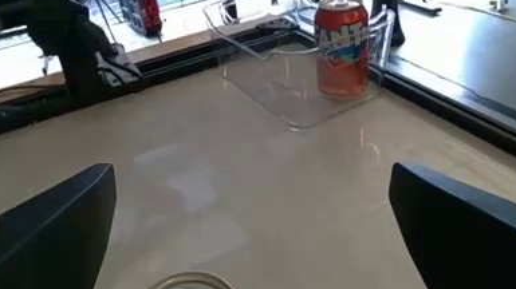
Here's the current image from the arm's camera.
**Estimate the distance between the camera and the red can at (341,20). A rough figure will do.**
about 52 centimeters

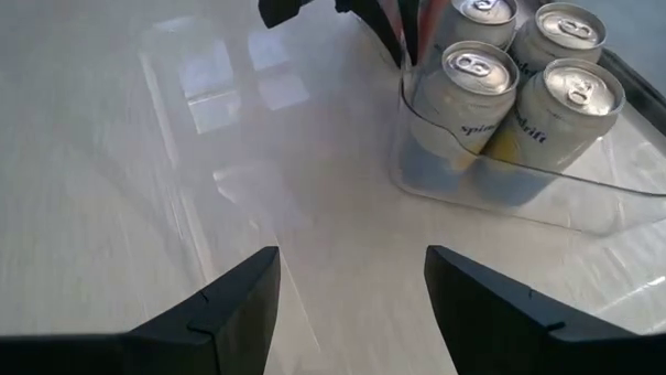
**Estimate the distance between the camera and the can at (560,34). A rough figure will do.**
about 28 centimeters

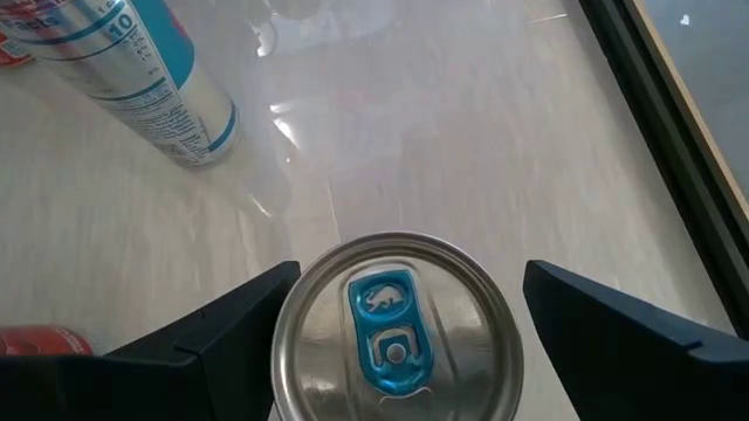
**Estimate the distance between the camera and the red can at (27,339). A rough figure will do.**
about 17 centimeters

